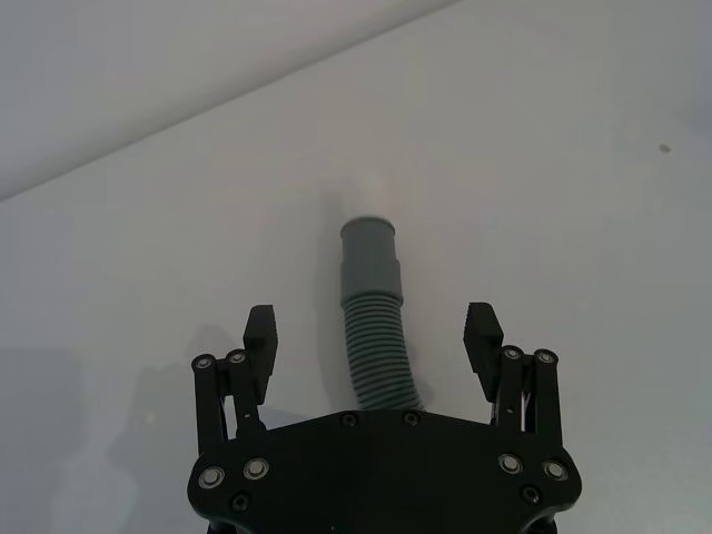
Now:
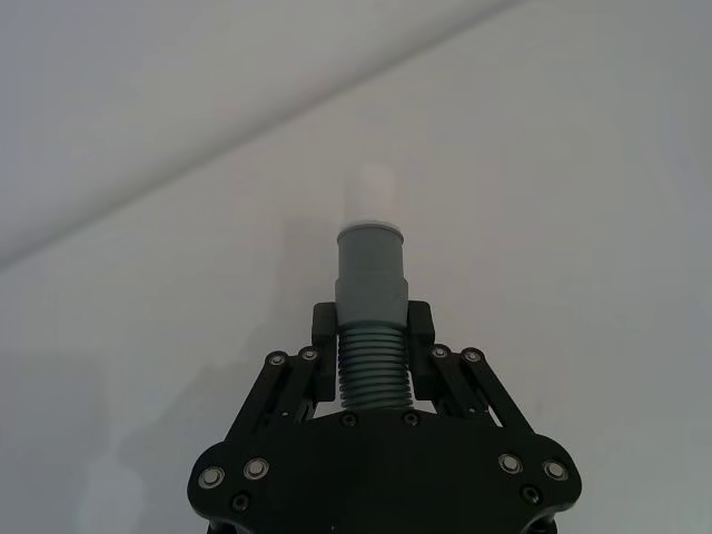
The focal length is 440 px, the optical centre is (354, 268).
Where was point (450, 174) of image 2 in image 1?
[413, 136]
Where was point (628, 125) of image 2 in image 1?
[581, 102]
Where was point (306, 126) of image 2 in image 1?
[283, 88]
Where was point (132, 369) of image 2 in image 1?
[109, 296]
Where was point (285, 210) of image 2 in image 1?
[259, 163]
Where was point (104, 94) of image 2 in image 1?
[92, 42]
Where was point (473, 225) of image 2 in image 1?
[431, 182]
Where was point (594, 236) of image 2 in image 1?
[541, 197]
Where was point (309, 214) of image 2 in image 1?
[282, 167]
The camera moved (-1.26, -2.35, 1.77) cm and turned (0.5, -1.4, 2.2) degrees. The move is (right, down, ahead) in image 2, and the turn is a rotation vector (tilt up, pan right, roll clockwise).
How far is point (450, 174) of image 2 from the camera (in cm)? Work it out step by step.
Same point in image 1: (413, 136)
Lens distortion: small
With the camera's turn undone = (413, 136) rotated by (-0.5, 1.4, -2.2) degrees = (419, 137)
Shift in y = 137 - 174 = -37 px
Pixels from centre = 137 - 268 = -131 px
Depth = (focal length * move down - pixels from centre * move ahead) / shift = (440 * (-2.35) - (-131) * 1.77) / (-37) = (-1034 - (-231.87)) / (-37) = -802.13 / (-37) = 21.7 cm
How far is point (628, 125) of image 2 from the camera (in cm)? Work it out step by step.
Same point in image 1: (581, 102)
Lens distortion: small
With the camera's turn undone = (581, 102) rotated by (-0.5, 1.4, -2.2) degrees = (587, 95)
Shift in x = 587 - 628 = -41 px
Pixels from centre = 587 - 354 = 233 px
Depth = (focal length * move right - pixels from centre * move ahead) / shift = (440 * (-1.26) - 233 * 1.77) / (-41) = (-554.4 - 412.41) / (-41) = -966.81 / (-41) = 23.6 cm
